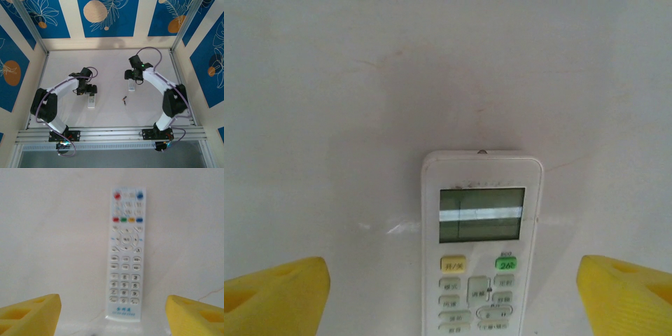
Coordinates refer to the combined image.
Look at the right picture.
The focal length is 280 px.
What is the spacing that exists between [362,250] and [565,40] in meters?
0.137

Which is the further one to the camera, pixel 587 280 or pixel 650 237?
pixel 650 237

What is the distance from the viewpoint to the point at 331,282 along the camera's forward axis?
0.469 feet

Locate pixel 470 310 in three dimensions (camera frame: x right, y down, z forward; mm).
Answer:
(11, 73, 139)

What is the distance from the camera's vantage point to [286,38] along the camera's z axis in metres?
0.107

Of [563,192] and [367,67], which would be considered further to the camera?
[563,192]

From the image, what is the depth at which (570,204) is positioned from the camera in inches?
5.72

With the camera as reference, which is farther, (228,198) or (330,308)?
(330,308)

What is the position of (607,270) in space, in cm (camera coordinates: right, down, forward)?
(4.5, 2.9, 7.7)

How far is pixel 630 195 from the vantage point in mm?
148

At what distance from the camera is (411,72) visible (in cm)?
11.6

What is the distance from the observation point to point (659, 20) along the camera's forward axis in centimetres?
12.2

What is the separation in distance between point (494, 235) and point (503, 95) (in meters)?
0.064

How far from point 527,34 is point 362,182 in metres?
0.098

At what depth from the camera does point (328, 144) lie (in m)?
0.122

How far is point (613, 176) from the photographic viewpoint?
14.3 centimetres

